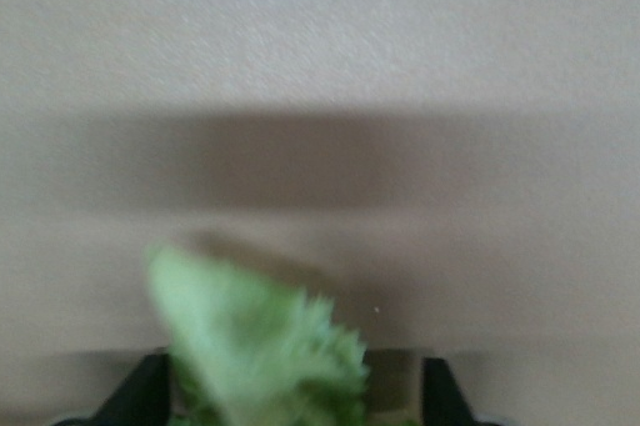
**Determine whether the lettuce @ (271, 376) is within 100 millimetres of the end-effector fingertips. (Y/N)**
Y

